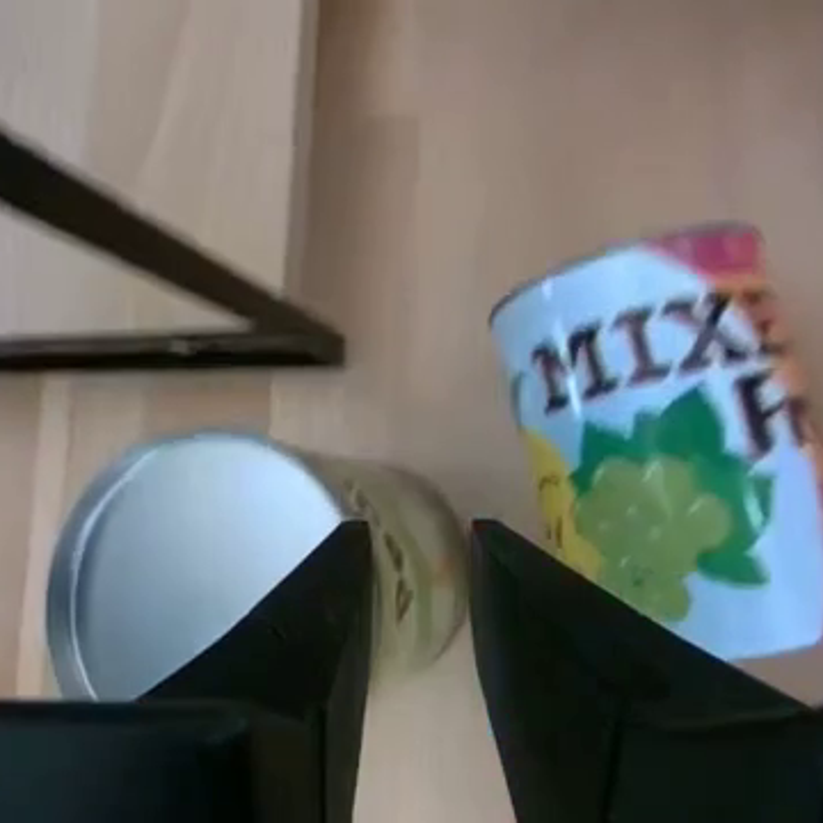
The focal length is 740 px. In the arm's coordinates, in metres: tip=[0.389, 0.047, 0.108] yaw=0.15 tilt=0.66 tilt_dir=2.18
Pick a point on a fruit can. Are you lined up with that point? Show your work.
Fruit can: pixel (684, 481)
Spot straight below the gripper: (510, 570)
Offset right in the image ≈ 0.042 m
Offset up in the image ≈ 0.015 m
Image right, in the arm's axes = (cos(yaw), sin(yaw)) = (cos(0.15), sin(0.15)) = (0.989, 0.149)
Image up, in the arm's axes = (-sin(yaw), cos(yaw)) = (-0.149, 0.989)
Move = offset right × image right + offset up × image up = 0.042 × (0.989, 0.149) + 0.015 × (-0.149, 0.989) = (0.039, 0.021) m
Goal = tip + move = (0.389, 0.047) + (0.039, 0.021) = (0.428, 0.068) m
Distance to move = √(0.039² + 0.021²) = 0.044 m
Lined up (within 0.02 m)? 0.044 ≥ 0.02, so no
